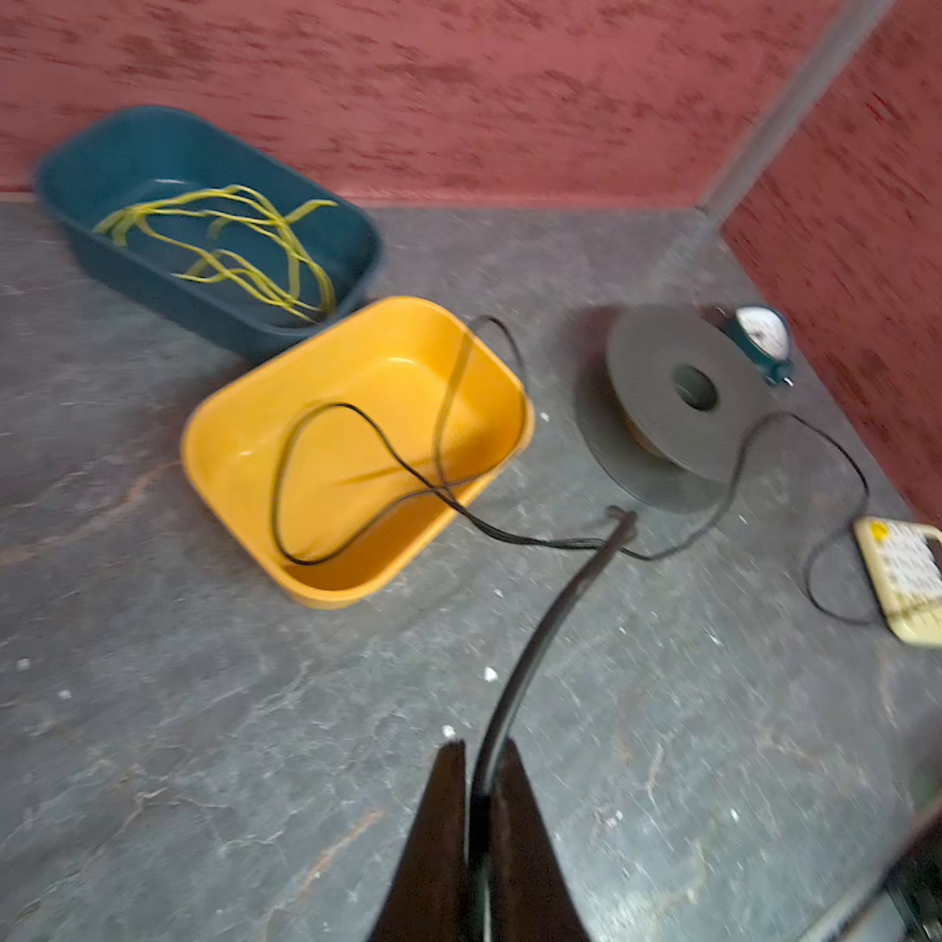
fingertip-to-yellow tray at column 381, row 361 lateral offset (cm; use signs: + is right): -8.1
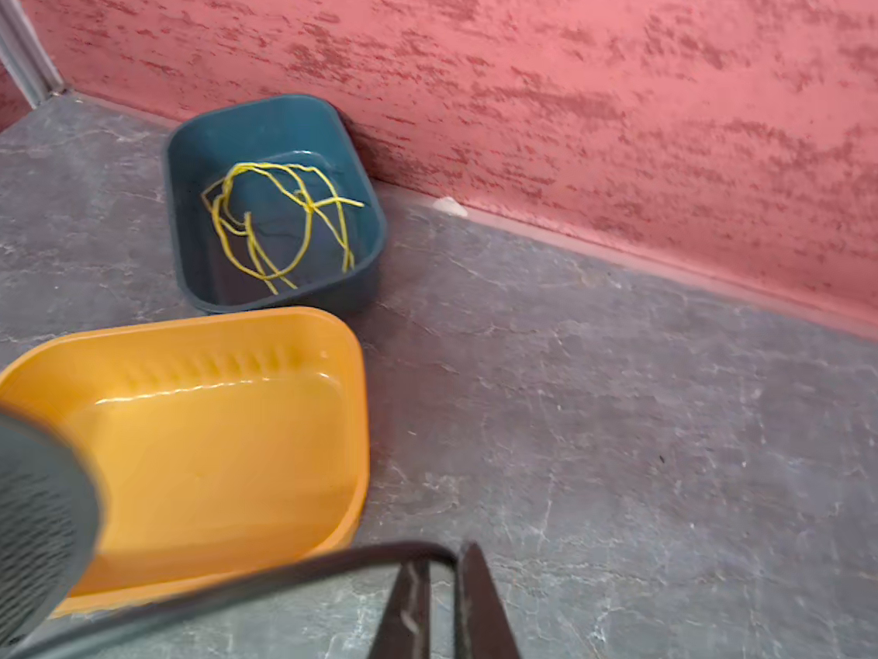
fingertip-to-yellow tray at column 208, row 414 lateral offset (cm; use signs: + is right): -16.6
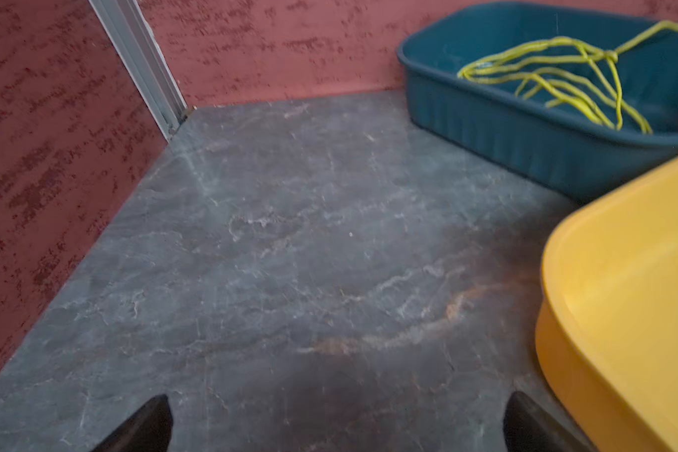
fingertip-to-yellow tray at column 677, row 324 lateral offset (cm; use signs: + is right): 18.3
